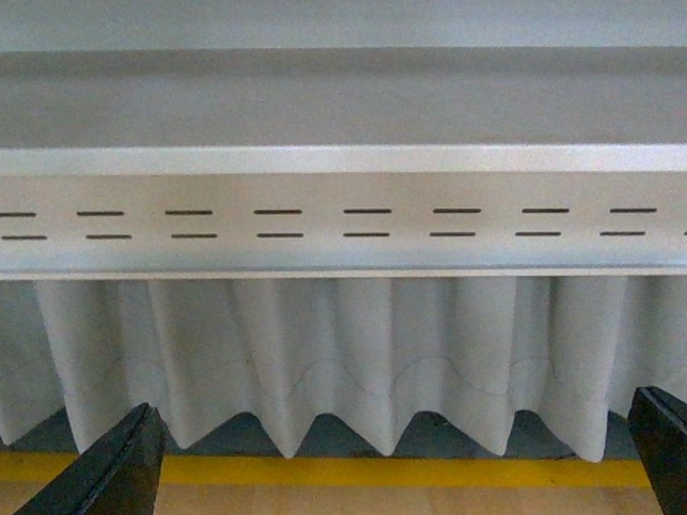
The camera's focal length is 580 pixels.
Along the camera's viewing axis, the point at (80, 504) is 7 cm out.
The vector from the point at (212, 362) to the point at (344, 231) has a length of 33 cm.
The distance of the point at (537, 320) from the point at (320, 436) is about 33 cm.
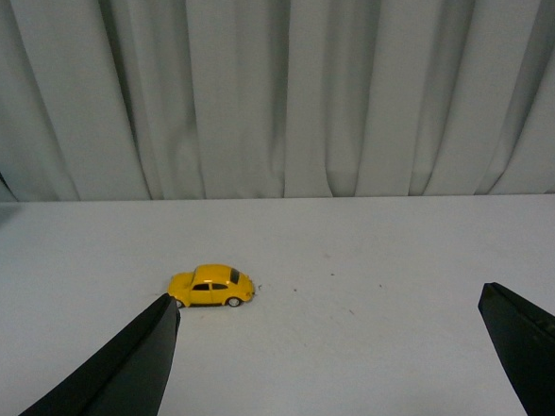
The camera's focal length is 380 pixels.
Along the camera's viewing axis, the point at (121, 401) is 8 cm out.
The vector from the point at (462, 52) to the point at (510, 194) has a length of 32 cm.
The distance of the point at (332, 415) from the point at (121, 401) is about 32 cm.
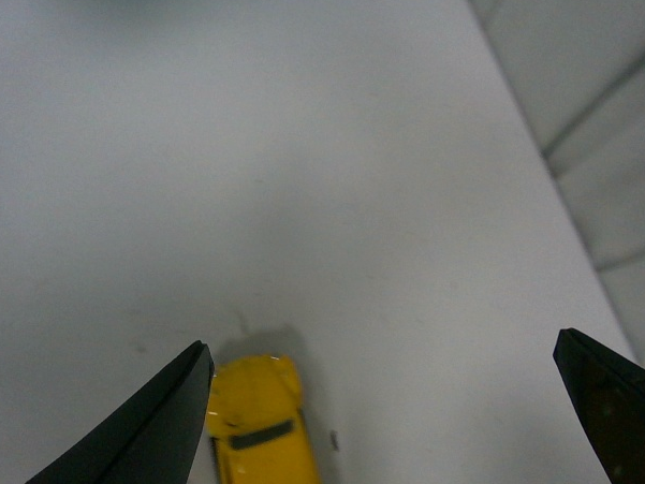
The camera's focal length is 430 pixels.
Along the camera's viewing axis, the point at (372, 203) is 31 cm out.
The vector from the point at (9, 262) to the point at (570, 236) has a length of 38 cm.
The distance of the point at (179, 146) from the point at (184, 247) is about 7 cm.
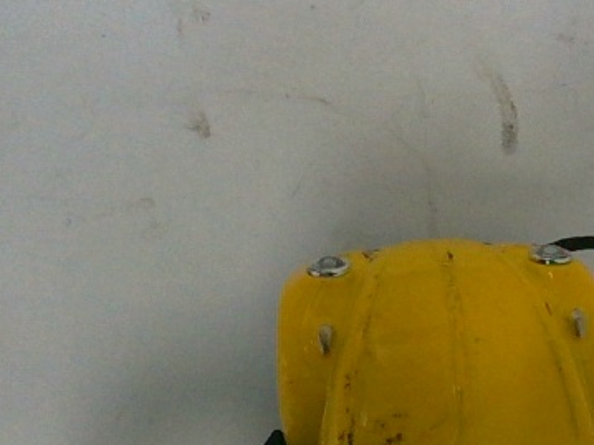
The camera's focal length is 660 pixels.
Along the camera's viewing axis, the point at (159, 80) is 11 cm out.
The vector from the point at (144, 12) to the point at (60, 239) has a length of 4 cm.
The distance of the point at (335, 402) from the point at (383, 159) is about 5 cm.
